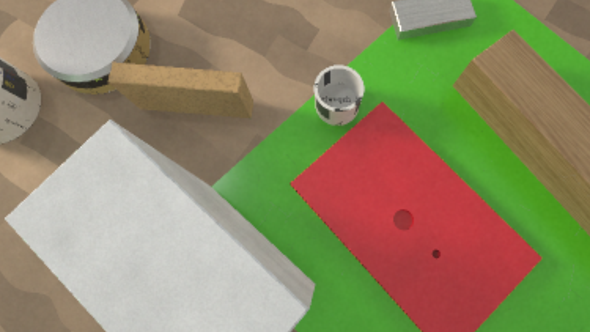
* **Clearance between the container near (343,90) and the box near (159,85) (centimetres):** 5.1
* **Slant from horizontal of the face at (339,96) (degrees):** 0
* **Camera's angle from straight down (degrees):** 12
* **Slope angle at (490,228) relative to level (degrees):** 0
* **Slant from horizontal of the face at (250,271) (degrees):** 1
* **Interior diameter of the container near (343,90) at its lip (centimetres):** 3.2
